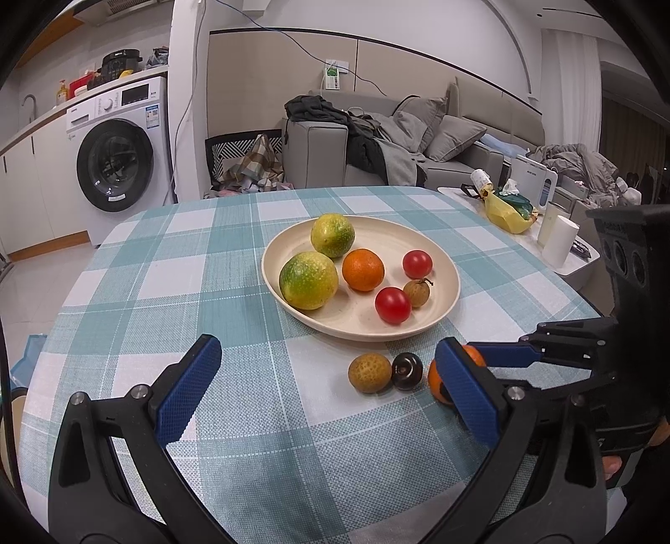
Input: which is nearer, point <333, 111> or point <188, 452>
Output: Point <188, 452>.
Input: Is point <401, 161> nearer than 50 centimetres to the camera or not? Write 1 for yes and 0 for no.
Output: 0
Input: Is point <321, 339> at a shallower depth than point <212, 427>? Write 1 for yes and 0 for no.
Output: 0
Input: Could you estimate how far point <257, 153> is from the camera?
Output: Roughly 149 centimetres.
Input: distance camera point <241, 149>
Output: Roughly 150 centimetres.
